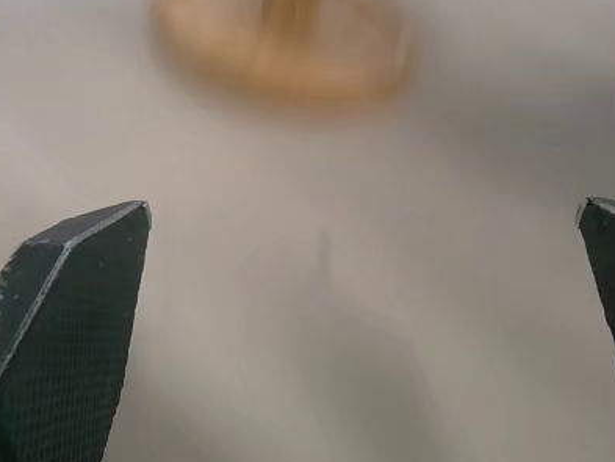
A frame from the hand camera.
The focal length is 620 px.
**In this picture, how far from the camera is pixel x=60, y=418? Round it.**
Its depth is about 7cm.

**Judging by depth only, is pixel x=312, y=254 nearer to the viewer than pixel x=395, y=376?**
No

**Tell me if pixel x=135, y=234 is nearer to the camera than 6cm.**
No

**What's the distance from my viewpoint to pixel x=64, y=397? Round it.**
That's 7cm.

